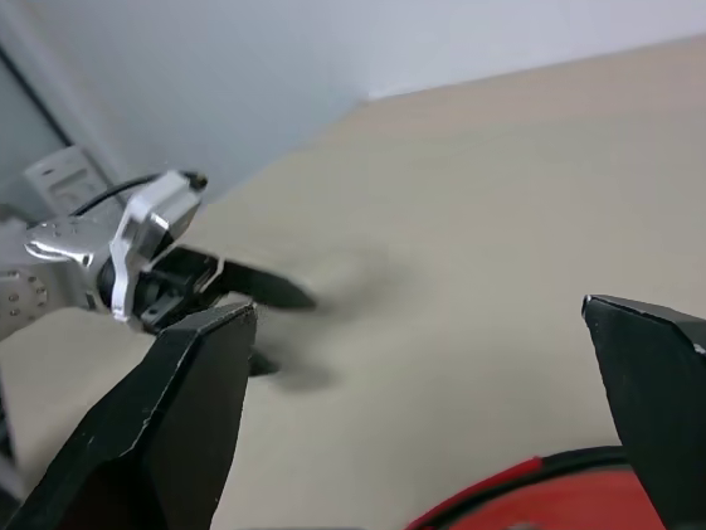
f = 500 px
**Does the spot at pixel (107,234) fall at a range of less than 20 in from the camera?**
Yep.

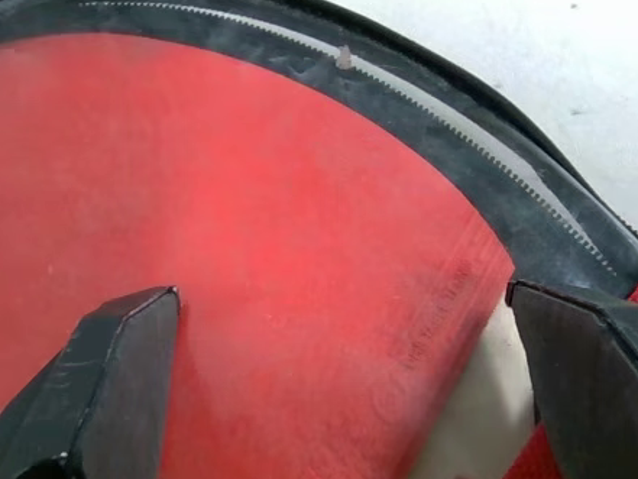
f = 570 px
**Does the spot at pixel (287,187) fall at a range of less than 10 in from the camera?**
Yep.

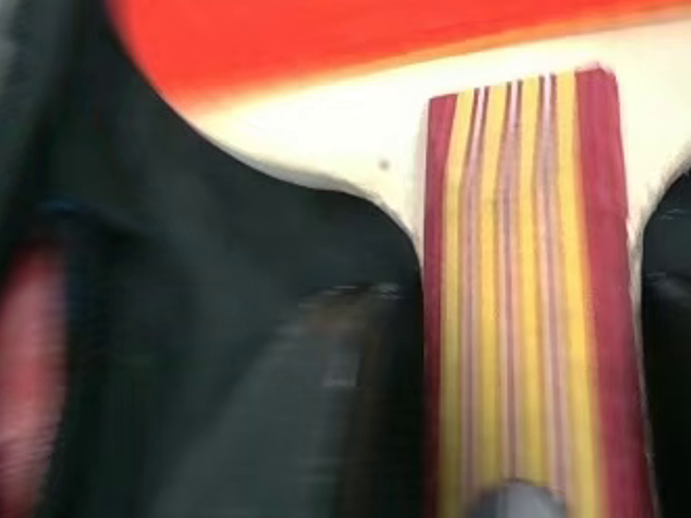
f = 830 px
**Does the spot at pixel (314,145) fall at a range of less than 9.1 in from the camera?**
Yep.

